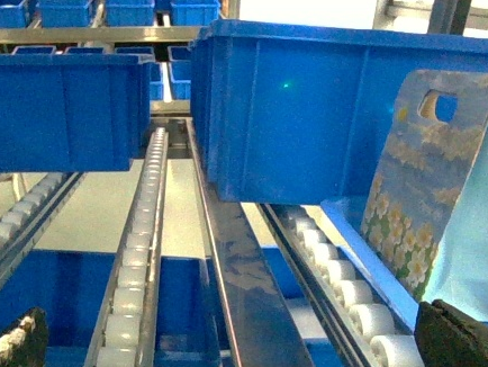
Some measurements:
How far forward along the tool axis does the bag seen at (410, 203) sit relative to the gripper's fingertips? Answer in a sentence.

Along where the gripper points, the separation between its tips and the bag seen at (410, 203) is 0.20m.

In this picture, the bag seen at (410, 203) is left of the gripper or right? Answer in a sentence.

To bring the tool in line with the bag seen at (410, 203), nudge it right.

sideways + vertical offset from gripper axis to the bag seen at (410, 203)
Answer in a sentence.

The alignment correction needed for the bag seen at (410, 203) in the gripper's frame is 0.14m to the right and 0.08m down.

